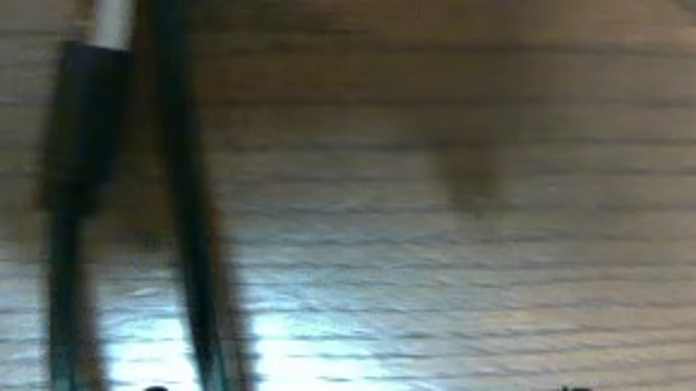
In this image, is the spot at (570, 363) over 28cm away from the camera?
No.
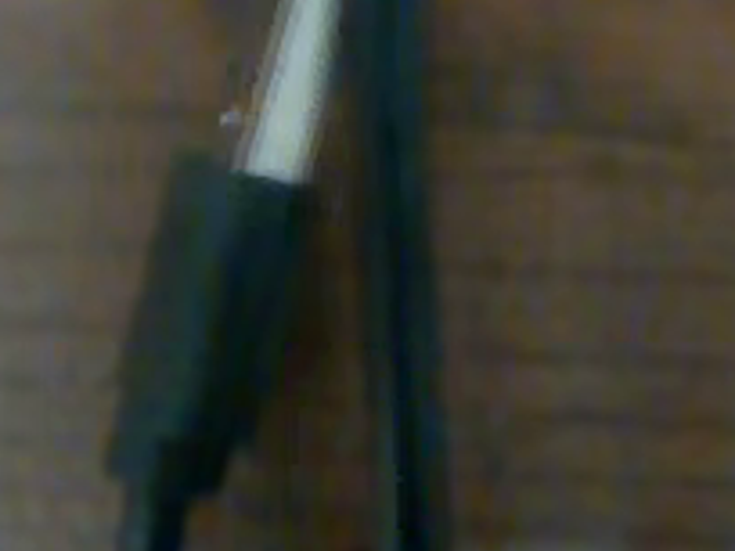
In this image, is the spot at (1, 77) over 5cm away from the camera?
Yes.
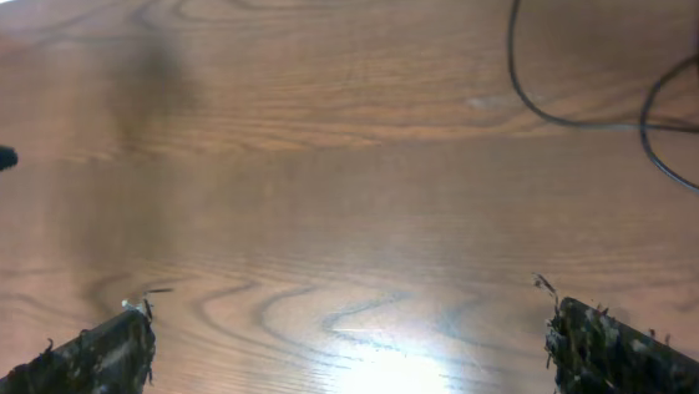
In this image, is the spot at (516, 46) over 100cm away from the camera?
No.
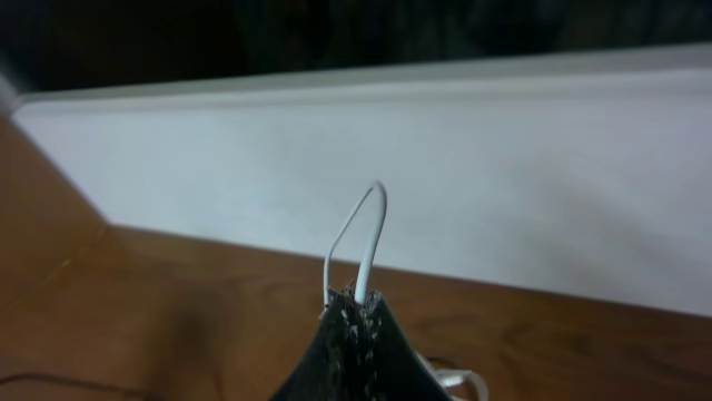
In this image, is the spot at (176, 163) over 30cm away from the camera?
Yes.
